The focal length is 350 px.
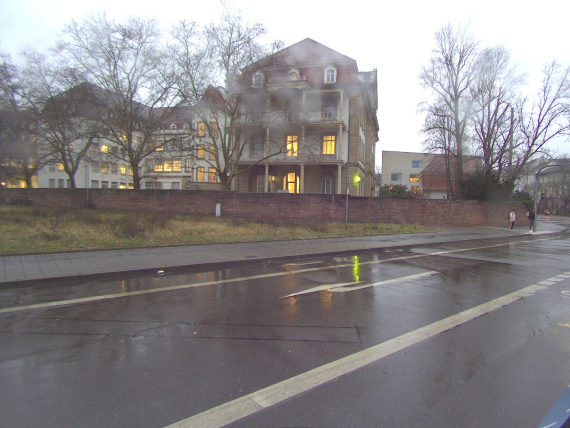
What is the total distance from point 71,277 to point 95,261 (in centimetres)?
139

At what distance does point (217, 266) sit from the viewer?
930 cm

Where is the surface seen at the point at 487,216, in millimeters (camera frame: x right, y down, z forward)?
(18929, 250, 32350)

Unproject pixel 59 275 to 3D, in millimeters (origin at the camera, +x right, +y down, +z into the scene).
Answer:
(-4472, 1179, 7205)

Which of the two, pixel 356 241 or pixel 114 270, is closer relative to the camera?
pixel 114 270

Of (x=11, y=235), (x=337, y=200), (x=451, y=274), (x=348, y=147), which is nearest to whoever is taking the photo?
(x=451, y=274)

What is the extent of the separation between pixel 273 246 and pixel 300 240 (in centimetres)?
212

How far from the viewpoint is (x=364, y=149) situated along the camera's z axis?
2036 inches

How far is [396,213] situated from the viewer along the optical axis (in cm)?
3029

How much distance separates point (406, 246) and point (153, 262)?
401 inches

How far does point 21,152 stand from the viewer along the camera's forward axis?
4396 centimetres

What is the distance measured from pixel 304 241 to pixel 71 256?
7819 mm

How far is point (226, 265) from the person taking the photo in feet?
30.7

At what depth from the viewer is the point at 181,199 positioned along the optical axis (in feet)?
115

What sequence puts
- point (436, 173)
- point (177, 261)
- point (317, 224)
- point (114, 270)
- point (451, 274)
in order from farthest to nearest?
point (436, 173), point (317, 224), point (177, 261), point (451, 274), point (114, 270)

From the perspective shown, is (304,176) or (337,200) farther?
(304,176)

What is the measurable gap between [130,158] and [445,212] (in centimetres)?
3061

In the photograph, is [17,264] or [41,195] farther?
[41,195]

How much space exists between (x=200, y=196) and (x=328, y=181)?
16.7 m

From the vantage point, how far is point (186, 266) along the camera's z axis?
8800mm

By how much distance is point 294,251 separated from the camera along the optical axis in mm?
11364

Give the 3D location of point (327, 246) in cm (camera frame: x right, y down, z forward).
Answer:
(154, 114, 1270)

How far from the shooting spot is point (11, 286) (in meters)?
6.76
